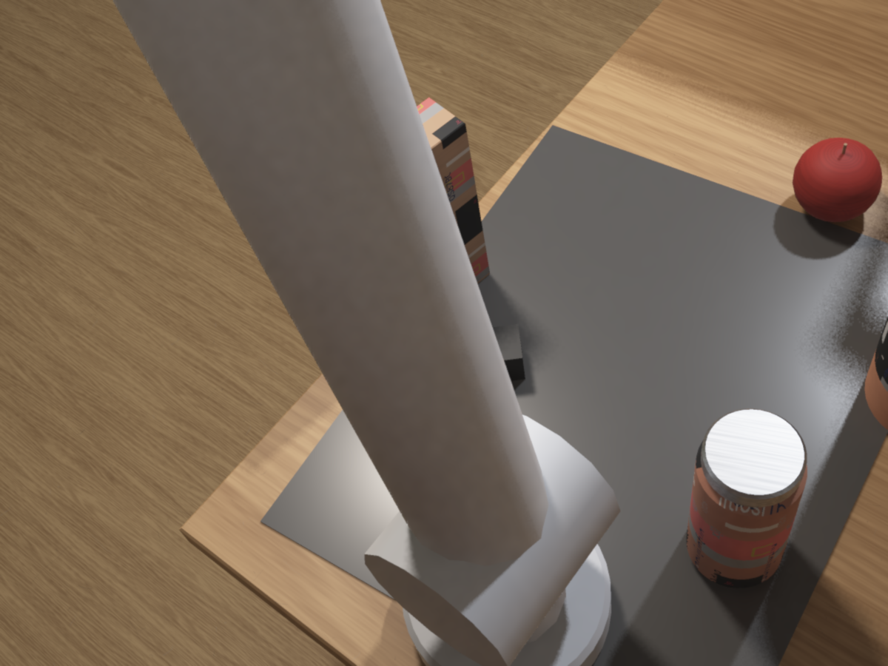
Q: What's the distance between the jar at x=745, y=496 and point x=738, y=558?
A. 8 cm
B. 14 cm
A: A. 8 cm
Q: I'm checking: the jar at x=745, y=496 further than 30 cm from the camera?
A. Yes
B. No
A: A. Yes
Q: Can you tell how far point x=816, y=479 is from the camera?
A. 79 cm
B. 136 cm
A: A. 79 cm
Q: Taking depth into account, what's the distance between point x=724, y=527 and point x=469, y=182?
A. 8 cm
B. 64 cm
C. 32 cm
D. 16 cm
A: C. 32 cm
